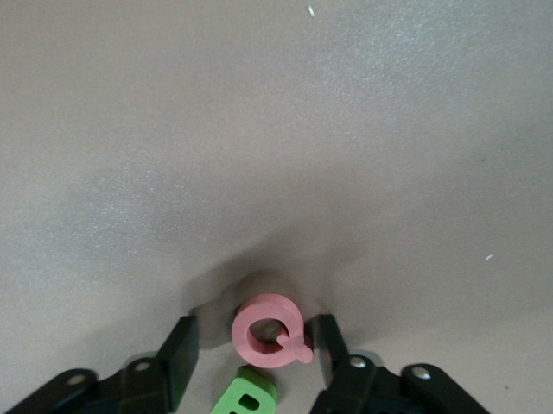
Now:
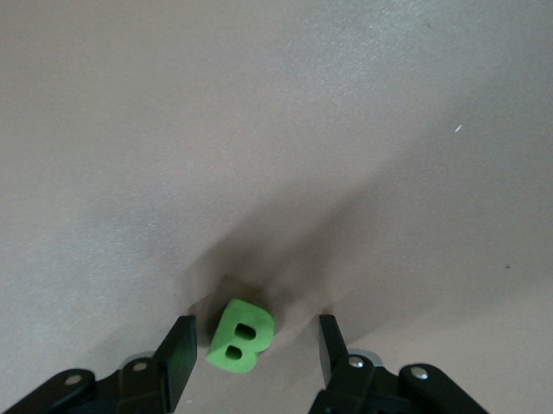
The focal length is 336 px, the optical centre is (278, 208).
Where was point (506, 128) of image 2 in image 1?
[534, 267]
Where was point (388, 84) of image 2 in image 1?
[433, 205]
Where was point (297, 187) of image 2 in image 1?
[326, 280]
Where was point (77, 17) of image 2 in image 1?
[146, 81]
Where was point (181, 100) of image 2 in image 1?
[231, 179]
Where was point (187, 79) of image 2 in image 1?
[241, 161]
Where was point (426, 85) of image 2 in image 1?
[468, 214]
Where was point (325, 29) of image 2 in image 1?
[385, 143]
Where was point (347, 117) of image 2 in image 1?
[388, 228]
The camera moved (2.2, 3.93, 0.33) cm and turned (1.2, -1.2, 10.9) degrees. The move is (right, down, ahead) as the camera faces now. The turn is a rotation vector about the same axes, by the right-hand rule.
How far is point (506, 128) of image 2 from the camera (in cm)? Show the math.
Same point in image 1: (534, 267)
Lens distortion: small
Without the rotation = (534, 267) rotated by (-1.2, 1.2, -10.9) degrees = (553, 224)
Disparity in y = 224 − 128 = 96 px
Pixels from centre = 224 − 208 = 16 px
Depth = (focal length × move down − pixels from centre × move ahead) ÷ disparity = (336 × 3.93 − 16 × 0.33) ÷ 96 = (1320.48 − 5.28) ÷ 96 = 1315.2 ÷ 96 = 13.7 cm
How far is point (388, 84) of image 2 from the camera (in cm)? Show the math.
Same point in image 1: (433, 205)
Lens distortion: small
Without the rotation = (433, 205) rotated by (-1.2, 1.2, -10.9) degrees = (439, 182)
Disparity in y = 182 − 84 = 98 px
Pixels from centre = 182 − 208 = -26 px
Depth = (focal length × move down − pixels from centre × move ahead) ÷ disparity = (336 × 3.93 − (-26) × 0.33) ÷ 98 = (1320.48 − (-8.58)) ÷ 98 = 1329.06 ÷ 98 = 13.6 cm
